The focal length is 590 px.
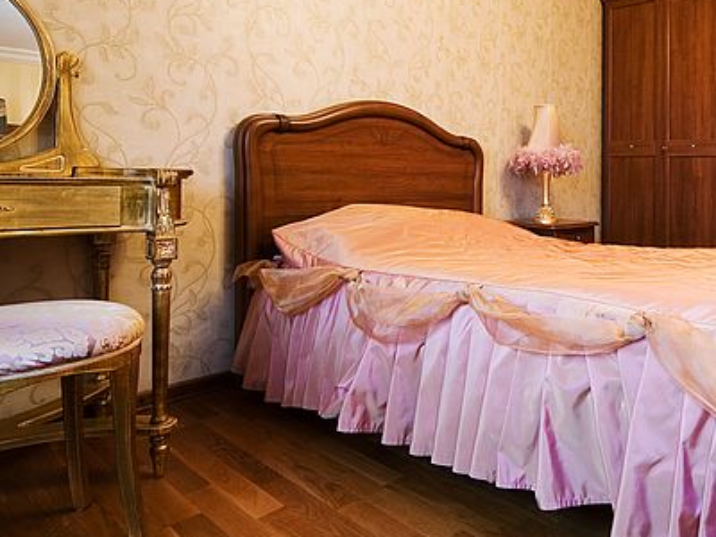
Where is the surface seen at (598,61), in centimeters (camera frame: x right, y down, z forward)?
(190, -164, 425)

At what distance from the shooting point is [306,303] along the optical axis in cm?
213

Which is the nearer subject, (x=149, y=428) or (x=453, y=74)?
(x=149, y=428)

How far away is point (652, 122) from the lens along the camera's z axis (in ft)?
13.0

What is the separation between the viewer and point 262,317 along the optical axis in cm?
237

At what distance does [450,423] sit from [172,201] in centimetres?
106

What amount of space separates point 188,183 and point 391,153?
2.99ft

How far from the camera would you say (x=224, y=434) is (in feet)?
7.22

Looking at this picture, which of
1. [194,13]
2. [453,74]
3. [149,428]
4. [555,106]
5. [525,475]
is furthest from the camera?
[555,106]

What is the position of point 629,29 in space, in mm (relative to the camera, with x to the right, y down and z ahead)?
(2068, -1831, 4048)

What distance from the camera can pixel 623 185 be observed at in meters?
4.16

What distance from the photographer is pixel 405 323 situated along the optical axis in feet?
5.79

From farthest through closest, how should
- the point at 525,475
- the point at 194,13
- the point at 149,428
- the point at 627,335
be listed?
the point at 194,13 > the point at 149,428 > the point at 525,475 > the point at 627,335

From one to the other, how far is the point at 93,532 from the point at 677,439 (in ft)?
4.55

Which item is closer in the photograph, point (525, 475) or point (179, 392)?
point (525, 475)

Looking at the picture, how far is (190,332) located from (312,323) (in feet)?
1.85

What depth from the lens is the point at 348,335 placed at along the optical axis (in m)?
2.00

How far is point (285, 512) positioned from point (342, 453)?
38cm

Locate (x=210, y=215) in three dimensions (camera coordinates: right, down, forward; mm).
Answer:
(-512, -208, 2491)

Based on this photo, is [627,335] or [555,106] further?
[555,106]

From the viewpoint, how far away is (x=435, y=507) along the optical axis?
5.22ft

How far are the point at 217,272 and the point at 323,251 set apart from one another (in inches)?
20.6

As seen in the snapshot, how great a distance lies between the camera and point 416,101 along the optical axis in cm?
306
